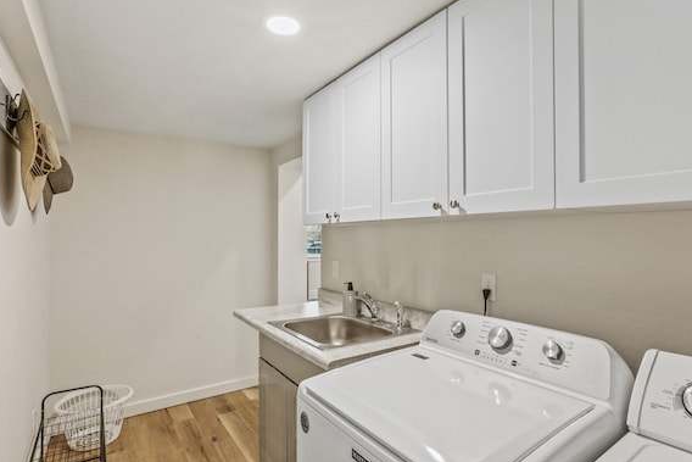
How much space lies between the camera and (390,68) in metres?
1.73

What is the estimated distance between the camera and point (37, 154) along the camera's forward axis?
169 cm

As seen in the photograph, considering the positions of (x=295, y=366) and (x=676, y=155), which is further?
(x=295, y=366)

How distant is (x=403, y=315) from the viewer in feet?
6.47

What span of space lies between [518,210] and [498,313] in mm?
548

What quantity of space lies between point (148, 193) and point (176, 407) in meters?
1.77

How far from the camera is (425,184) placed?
154cm

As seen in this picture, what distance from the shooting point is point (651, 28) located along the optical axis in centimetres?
91

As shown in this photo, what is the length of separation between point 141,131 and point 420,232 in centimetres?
242

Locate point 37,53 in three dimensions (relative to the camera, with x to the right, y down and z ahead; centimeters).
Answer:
(-121, -70, 159)

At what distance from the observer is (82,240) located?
9.76 feet

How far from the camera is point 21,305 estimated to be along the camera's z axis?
75.4 inches

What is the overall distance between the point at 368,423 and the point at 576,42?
1.14m

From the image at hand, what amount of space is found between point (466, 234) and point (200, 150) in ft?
8.45

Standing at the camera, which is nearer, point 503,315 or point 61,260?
point 503,315

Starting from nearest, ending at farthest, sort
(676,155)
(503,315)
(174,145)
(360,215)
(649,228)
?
1. (676,155)
2. (649,228)
3. (503,315)
4. (360,215)
5. (174,145)

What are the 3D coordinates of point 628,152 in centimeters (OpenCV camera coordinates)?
(70, -19, 94)

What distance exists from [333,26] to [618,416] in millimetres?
1662

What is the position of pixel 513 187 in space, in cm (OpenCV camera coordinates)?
(53, -14, 121)

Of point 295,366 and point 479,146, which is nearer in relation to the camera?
point 479,146

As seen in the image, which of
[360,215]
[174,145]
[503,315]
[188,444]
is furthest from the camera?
[174,145]

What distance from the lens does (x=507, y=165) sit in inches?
48.3

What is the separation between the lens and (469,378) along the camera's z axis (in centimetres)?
115
